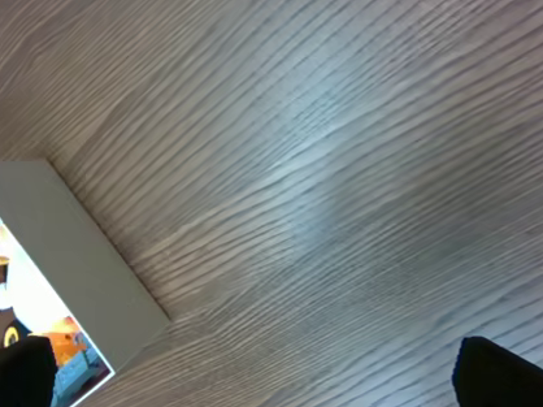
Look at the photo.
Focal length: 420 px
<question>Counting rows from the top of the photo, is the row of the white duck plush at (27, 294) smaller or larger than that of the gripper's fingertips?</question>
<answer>Smaller</answer>
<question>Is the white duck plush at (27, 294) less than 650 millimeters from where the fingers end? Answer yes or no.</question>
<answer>Yes</answer>
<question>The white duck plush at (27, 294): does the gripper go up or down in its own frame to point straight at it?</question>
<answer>Down</answer>
